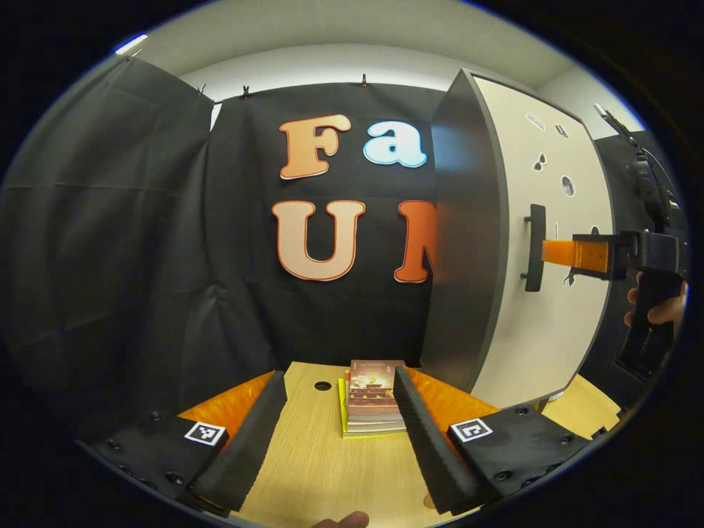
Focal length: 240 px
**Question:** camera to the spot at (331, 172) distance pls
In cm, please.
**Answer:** ~79.4 centimeters

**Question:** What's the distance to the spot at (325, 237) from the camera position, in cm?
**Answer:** ~81.5 centimeters

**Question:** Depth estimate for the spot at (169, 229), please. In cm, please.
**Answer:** ~58.8 centimeters

